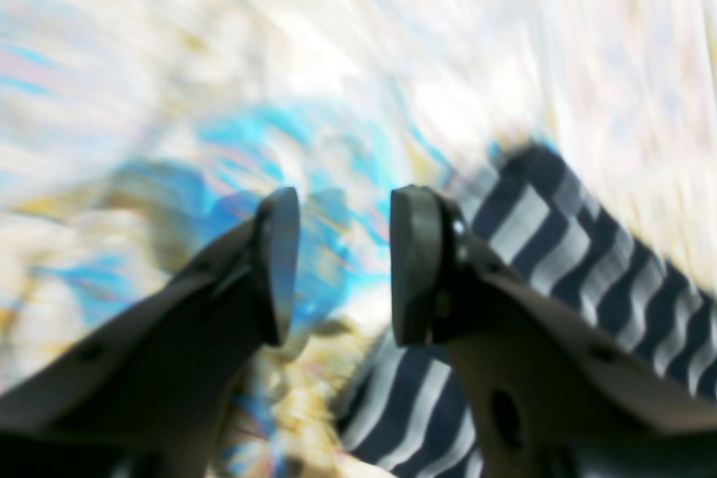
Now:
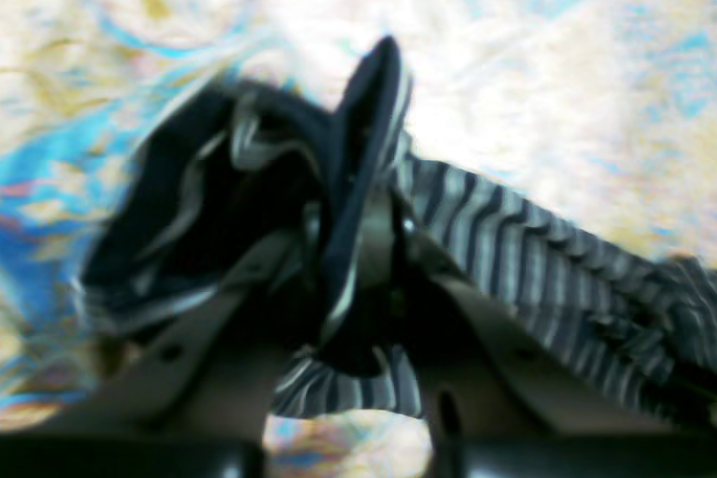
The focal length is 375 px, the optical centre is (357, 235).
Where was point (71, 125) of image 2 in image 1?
[301, 86]
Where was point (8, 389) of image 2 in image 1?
hidden
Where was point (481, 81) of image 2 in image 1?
out of view
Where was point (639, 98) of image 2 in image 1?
out of view
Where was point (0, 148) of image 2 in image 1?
[224, 95]
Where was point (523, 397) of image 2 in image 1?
on the gripper
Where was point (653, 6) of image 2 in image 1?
out of view
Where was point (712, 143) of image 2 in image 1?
out of view
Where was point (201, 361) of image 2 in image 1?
on the gripper
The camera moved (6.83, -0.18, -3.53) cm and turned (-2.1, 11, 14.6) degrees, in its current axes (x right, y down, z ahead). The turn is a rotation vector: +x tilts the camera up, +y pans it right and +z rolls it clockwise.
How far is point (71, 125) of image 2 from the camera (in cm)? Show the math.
In image 1: (301, 86)
Lens distortion: small
With the camera's turn undone = (301, 86) rotated by (2.1, -11, -14.6) degrees = (182, 91)
Parallax in x = 182 - 71 = 111 px
Pixels from centre = 182 - 357 = -175 px
Depth = (focal length * move right - pixels from centre * move ahead) / parallax = (375 * 6.83 - (-175) * (-3.53)) / 111 = (2561.25 - 617.75) / 111 = 1943.5 / 111 = 17.5 cm
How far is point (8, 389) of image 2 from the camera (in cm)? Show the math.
In image 1: hidden, so can't triangulate
Depth ~ 17.2 cm
